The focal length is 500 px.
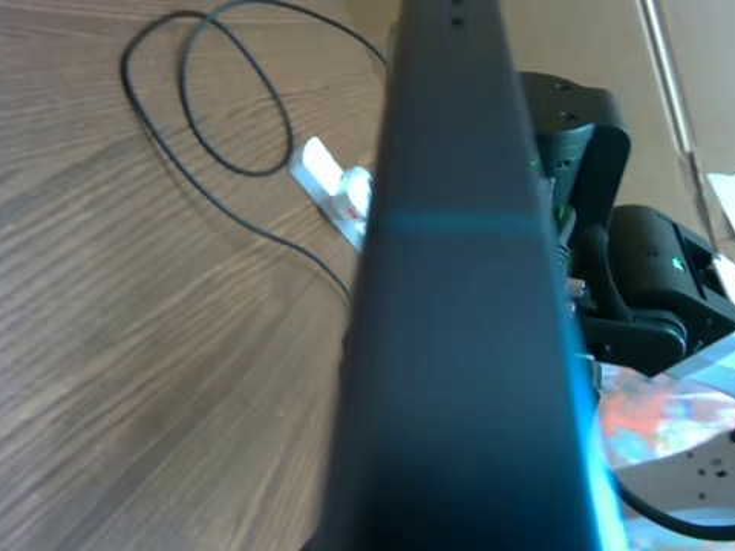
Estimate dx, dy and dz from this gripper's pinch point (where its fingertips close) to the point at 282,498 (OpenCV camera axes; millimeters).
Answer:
(-78, 157, 335)

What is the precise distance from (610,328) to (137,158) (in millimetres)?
364

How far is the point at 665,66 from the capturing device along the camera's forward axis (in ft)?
2.369

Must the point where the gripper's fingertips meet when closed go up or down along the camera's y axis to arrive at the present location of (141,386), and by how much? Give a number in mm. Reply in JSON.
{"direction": "down", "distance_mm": 42}

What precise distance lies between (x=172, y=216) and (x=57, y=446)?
189 millimetres

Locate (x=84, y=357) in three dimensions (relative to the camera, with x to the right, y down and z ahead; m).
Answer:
(-0.178, 0.052, 0.327)

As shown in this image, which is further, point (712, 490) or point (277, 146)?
point (277, 146)

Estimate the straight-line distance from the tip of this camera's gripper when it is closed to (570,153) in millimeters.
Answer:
147

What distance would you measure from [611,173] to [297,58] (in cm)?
55.0

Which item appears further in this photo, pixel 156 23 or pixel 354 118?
pixel 354 118

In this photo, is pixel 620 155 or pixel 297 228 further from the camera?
pixel 297 228

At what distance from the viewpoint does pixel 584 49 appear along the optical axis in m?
0.747

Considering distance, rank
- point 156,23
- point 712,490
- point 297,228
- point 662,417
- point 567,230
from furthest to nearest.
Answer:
point 662,417 → point 297,228 → point 156,23 → point 712,490 → point 567,230

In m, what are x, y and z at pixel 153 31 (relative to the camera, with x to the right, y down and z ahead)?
(-0.190, -0.219, 0.458)

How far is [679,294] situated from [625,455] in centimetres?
98.6

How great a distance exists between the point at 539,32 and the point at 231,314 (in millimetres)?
651

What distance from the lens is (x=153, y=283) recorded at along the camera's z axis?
15.14 inches

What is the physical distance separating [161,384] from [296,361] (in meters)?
0.150

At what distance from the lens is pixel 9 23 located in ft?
1.148

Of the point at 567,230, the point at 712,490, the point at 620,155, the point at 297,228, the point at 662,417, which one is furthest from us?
the point at 662,417

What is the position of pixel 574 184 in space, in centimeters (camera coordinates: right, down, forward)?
(8.9, -3.9, 20.6)

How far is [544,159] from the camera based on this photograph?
0.189m

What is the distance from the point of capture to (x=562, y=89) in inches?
8.33

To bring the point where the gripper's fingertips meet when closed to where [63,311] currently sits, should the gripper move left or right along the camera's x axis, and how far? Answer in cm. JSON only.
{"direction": "left", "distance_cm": 19.6}

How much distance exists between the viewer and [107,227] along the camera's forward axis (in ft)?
1.200

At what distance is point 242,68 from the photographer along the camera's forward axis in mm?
553

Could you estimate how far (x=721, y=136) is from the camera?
0.738 meters
